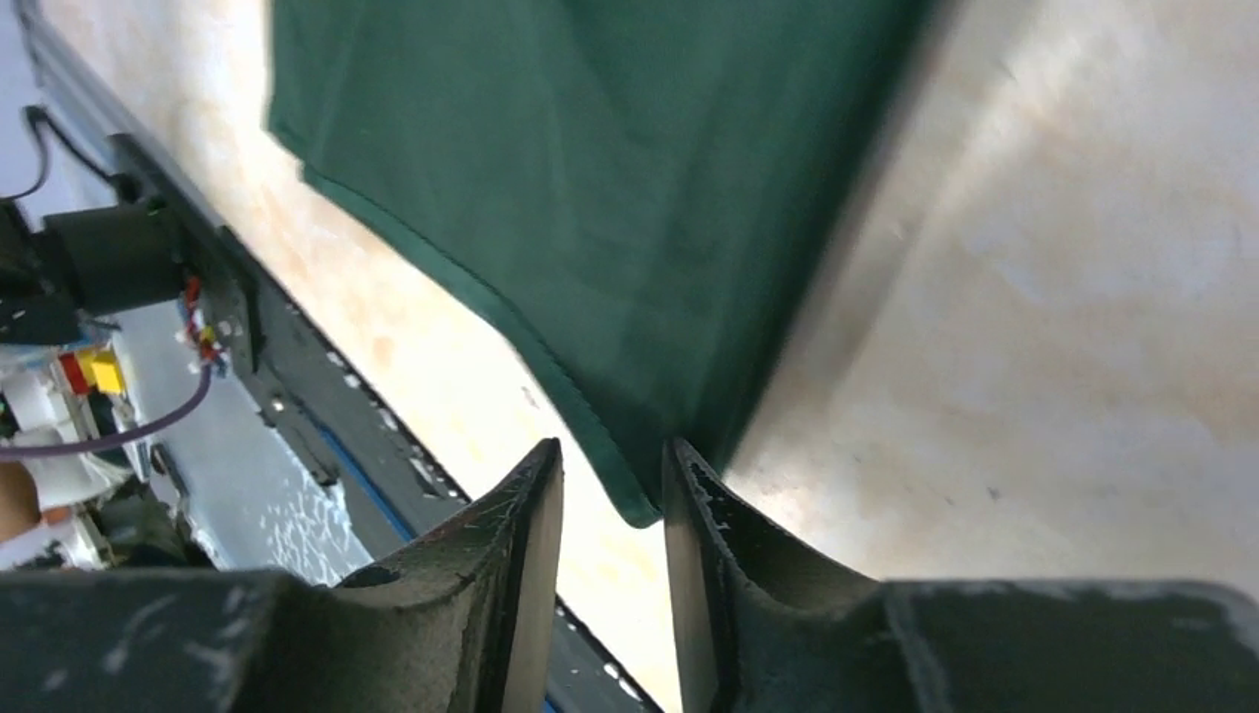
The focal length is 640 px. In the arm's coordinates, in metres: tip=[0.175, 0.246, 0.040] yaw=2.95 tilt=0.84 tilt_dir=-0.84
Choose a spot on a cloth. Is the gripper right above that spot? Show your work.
Cloth: pixel (596, 152)
Spot straight below the gripper: (682, 409)
Error right in the picture ≈ -0.029 m
Error up in the picture ≈ 0.062 m
Picture right, in the arm's axes = (cos(yaw), sin(yaw)) = (cos(2.95), sin(2.95)) = (-0.982, 0.190)
Picture up, in the arm's axes = (-sin(yaw), cos(yaw)) = (-0.190, -0.982)
Move = error right * picture right + error up * picture up = -0.029 * (-0.982, 0.190) + 0.062 * (-0.190, -0.982) = (0.017, -0.066) m
New position = tip + move = (0.175, 0.246) + (0.017, -0.066) = (0.192, 0.180) m
Length of the move = sqrt(0.017^2 + (-0.066)^2) = 0.068 m
Lined up (within 0.02 m)? 0.068 >= 0.02, so no
